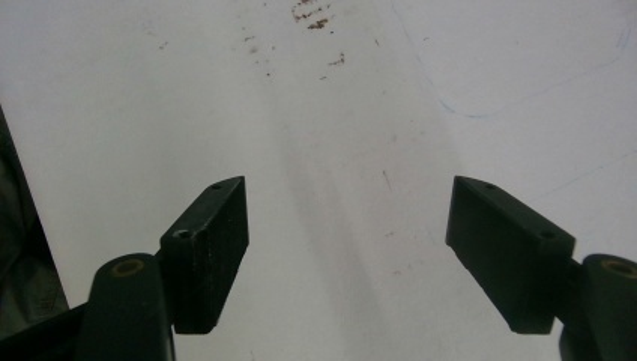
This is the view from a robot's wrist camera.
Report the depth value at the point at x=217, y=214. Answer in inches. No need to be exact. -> about 3 in
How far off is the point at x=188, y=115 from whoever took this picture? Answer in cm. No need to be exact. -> about 24 cm
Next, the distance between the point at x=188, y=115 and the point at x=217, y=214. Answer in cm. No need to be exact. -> about 18 cm
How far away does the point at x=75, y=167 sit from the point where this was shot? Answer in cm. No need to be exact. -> about 23 cm
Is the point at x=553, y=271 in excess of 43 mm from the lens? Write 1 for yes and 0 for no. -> 1
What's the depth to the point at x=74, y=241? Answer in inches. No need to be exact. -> about 9 in
